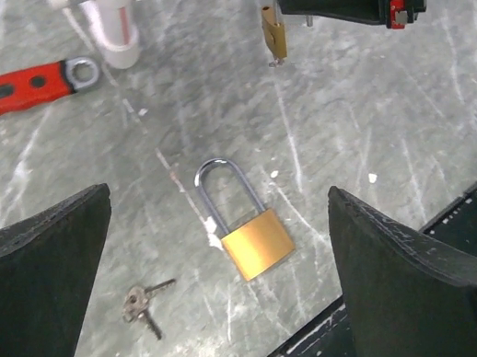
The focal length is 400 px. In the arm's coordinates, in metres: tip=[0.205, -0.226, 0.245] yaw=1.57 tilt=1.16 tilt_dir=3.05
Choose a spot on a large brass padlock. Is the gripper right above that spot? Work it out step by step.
Large brass padlock: pixel (255, 239)
Going straight down, the gripper lands at: (176, 230)
Error right in the image ≈ 0.071 m
Error up in the image ≈ -0.007 m
Image right, in the arm's axes = (cos(yaw), sin(yaw)) = (cos(1.57), sin(1.57)) = (0.001, 1.000)
Image up, in the arm's axes = (-sin(yaw), cos(yaw)) = (-1.000, 0.001)
Move = error right × image right + error up × image up = 0.071 × (0.001, 1.000) + (-0.007) × (-1.000, 0.001) = (0.007, 0.071) m
New position = tip + move = (0.205, -0.226) + (0.007, 0.071) = (0.212, -0.155) m
Length of the move = √(0.007² + 0.071²) = 0.071 m
Lined up (within 0.02 m)? 0.071 ≥ 0.02, so no
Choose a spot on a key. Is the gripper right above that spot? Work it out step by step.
Key: pixel (142, 304)
Going straight down, the gripper lands at: (176, 230)
Error right in the image ≈ -0.027 m
Error up in the image ≈ -0.064 m
Image right, in the arm's axes = (cos(yaw), sin(yaw)) = (cos(1.57), sin(1.57)) = (0.001, 1.000)
Image up, in the arm's axes = (-sin(yaw), cos(yaw)) = (-1.000, 0.001)
Move = error right × image right + error up × image up = -0.027 × (0.001, 1.000) + (-0.064) × (-1.000, 0.001) = (0.064, -0.027) m
New position = tip + move = (0.205, -0.226) + (0.064, -0.027) = (0.269, -0.253) m
Length of the move = √(0.064² + (-0.027)²) = 0.069 m
Lined up (within 0.02 m)? 0.069 ≥ 0.02, so no
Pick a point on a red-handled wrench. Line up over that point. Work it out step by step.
Red-handled wrench: pixel (2, 95)
Going straight down, the gripper lands at: (176, 230)
Error right in the image ≈ -0.161 m
Error up in the image ≈ 0.113 m
Image right, in the arm's axes = (cos(yaw), sin(yaw)) = (cos(1.57), sin(1.57)) = (0.001, 1.000)
Image up, in the arm's axes = (-sin(yaw), cos(yaw)) = (-1.000, 0.001)
Move = error right × image right + error up × image up = -0.161 × (0.001, 1.000) + 0.113 × (-1.000, 0.001) = (-0.113, -0.161) m
New position = tip + move = (0.205, -0.226) + (-0.113, -0.161) = (0.092, -0.387) m
Length of the move = √((-0.113)² + (-0.161)²) = 0.197 m
Lined up before the move (within 0.02 m)? 0.197 ≥ 0.02, so no
